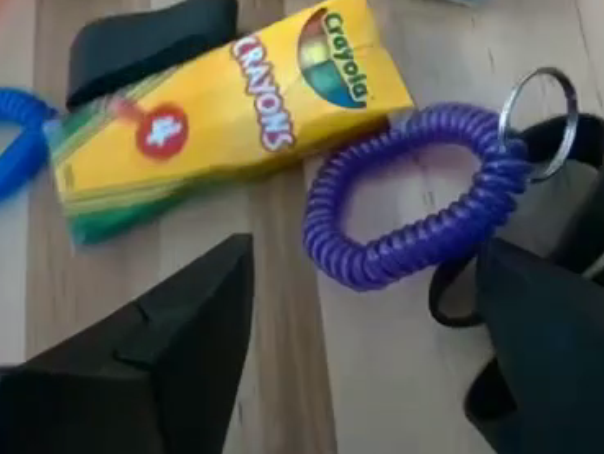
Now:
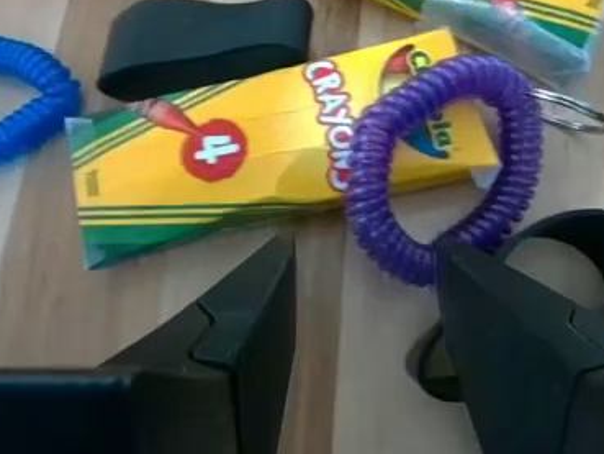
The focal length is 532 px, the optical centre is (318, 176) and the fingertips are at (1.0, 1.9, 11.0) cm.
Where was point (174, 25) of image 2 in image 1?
[116, 39]
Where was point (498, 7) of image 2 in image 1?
out of view
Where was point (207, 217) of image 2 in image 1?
[168, 190]
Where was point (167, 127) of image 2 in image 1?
[122, 118]
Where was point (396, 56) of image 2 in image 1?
[311, 21]
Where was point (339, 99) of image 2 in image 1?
[263, 69]
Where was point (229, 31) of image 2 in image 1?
[163, 32]
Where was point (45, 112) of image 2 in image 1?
[29, 144]
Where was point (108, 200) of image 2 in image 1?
[84, 189]
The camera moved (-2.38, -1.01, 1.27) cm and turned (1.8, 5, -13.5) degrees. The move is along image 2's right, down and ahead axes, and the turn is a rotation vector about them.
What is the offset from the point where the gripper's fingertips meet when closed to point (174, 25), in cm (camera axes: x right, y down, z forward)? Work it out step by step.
In image 1: (116, 39)
Lens distortion: small
With the camera's turn undone = (116, 39) rotated by (-1.8, -5, 13.5) degrees = (101, 2)
Parallax in x = 101 - 174 = -73 px
Pixels from centre = 101 - 318 = -217 px
Depth = (focal length · move right - pixels from centre · move ahead) / parallax = (532 · (-2.38) - (-217) · 1.27) / (-73) = (-1266.16 - (-275.59)) / (-73) = -990.57 / (-73) = 13.6 cm
Right of the camera = (x - centre x) · depth / focal length = (174 - 318) · 13.6 / 532 = -3.7 cm
Down from the camera = (y - centre y) · depth / focal length = (25 - 176) · 13.6 / 532 = -3.9 cm
From the fingertips = (right, down, depth) - fingertips = (-3.7, -3.9, 13.6) - (1.0, 1.9, 11.0) = (-4.7, -5.8, 2.6) cm
Is that point where the fingertips would close? no
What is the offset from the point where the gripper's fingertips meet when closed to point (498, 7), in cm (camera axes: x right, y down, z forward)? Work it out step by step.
In image 1: out of view, so can't triangulate
Depth by eye ≈ 12.6 cm
Right of the camera = (x - centre x) · depth / focal length = (498 - 318) · 12.6 / 532 = 4.3 cm
Down from the camera = (y - centre y) · depth / focal length = (7 - 176) · 12.6 / 532 = -4.0 cm
From the fingertips = (right, down, depth) - fingertips = (4.3, -4.0, 12.6) - (1.0, 1.9, 11.0) = (3.3, -5.9, 1.6) cm
Is that point where the fingertips would close? no
